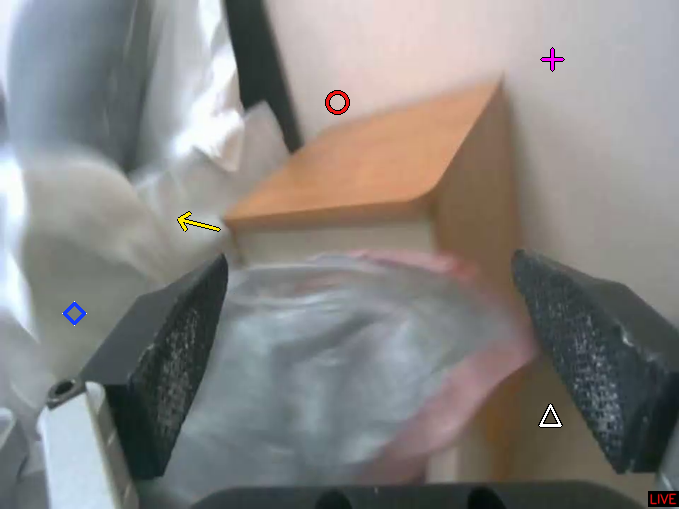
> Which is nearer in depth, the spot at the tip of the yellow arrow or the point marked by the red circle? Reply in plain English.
The spot at the tip of the yellow arrow, I think.
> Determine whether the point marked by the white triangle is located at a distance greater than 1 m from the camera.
No.
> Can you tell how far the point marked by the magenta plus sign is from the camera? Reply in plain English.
I'd estimate 0.512 m.
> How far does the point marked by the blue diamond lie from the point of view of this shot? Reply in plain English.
Maybe 0.445 m.
